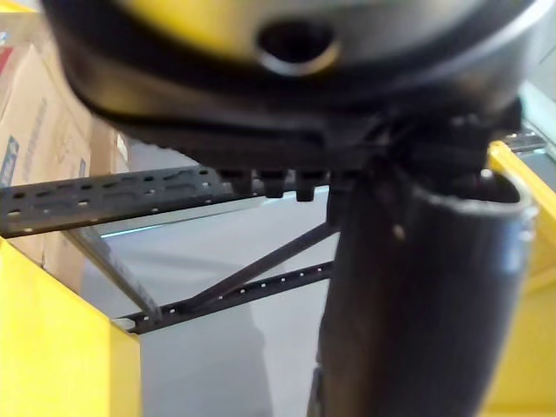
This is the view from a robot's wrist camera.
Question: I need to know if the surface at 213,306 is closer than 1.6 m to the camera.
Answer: Yes.

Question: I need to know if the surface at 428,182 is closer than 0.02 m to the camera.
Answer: No.

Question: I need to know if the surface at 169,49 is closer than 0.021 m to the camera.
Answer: No.

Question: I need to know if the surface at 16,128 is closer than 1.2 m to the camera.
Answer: Yes.

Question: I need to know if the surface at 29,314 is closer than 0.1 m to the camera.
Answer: No.

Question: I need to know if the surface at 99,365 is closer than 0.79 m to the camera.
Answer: Yes.

